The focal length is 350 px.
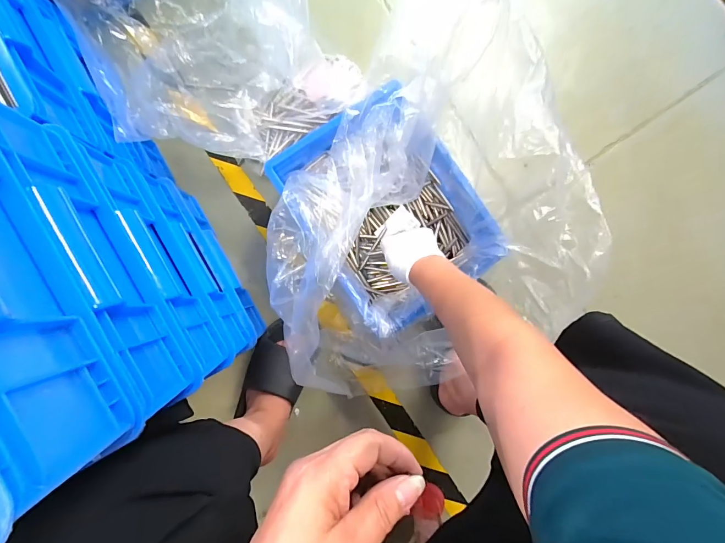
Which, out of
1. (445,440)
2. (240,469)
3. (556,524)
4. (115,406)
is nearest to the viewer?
(556,524)

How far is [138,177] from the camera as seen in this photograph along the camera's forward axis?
462mm

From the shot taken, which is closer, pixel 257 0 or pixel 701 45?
pixel 257 0

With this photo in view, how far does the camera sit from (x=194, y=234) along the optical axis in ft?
1.825

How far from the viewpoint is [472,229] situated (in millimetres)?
580

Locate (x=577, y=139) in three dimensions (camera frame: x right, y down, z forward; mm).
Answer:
(449, -276, 734)

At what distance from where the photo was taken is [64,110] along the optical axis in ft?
1.416

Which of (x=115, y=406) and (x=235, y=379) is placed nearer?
(x=115, y=406)

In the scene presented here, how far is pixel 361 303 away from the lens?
55.1 cm

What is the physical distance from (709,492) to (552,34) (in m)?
0.848

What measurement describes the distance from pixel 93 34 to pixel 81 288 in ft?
1.792

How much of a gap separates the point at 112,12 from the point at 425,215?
2.082 ft

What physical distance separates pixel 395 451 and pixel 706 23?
1.002 meters

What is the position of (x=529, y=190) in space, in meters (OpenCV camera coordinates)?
(0.341, -0.165, 0.715)

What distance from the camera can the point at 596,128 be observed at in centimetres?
71.4

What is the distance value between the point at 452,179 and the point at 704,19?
0.641 m

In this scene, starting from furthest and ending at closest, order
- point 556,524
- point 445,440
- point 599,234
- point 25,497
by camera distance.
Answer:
point 445,440, point 599,234, point 556,524, point 25,497

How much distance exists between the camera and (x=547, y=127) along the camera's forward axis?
426 mm

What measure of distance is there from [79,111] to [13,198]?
26.7 cm

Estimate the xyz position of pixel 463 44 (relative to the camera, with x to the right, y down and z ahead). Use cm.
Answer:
(11.9, -26.8, 41.3)

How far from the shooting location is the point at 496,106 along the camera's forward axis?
0.466m

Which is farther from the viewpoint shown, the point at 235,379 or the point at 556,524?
the point at 235,379

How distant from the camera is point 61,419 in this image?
0.687 feet
